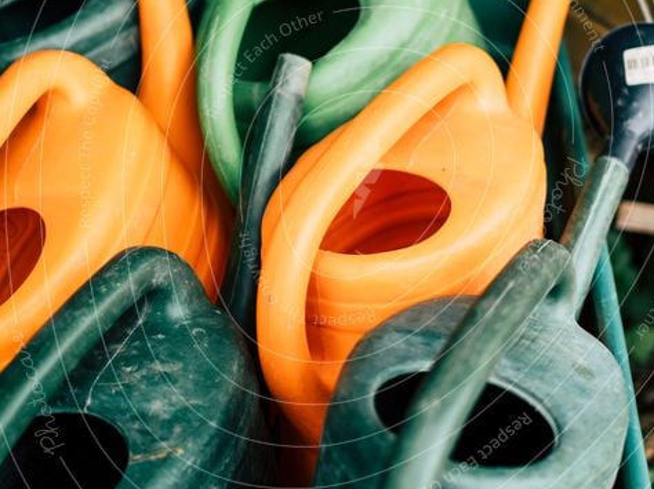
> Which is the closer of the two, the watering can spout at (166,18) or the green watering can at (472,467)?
The green watering can.
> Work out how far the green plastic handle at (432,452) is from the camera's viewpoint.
97.3 cm.
